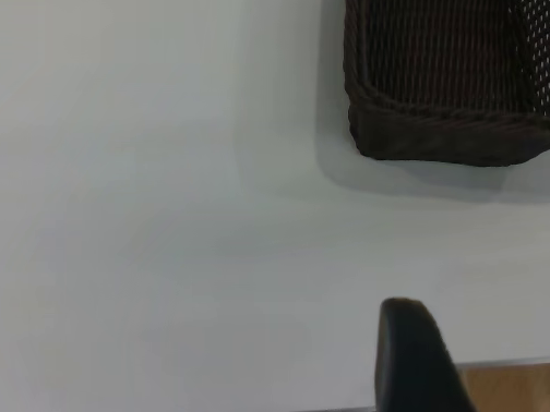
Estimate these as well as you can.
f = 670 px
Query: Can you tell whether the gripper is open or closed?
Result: No, too little of the gripper can be seen to tell whether it is open or closed.
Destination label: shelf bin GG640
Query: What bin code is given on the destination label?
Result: GG640
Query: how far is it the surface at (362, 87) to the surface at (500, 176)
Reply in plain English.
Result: The distance from the surface at (362, 87) to the surface at (500, 176) is 164 mm.
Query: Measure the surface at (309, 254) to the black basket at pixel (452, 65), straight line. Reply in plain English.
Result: The real-world distance between the surface at (309, 254) and the black basket at pixel (452, 65) is approximately 218 mm.
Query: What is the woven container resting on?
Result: A white surface
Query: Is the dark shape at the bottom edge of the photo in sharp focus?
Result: No, it looks blurry.
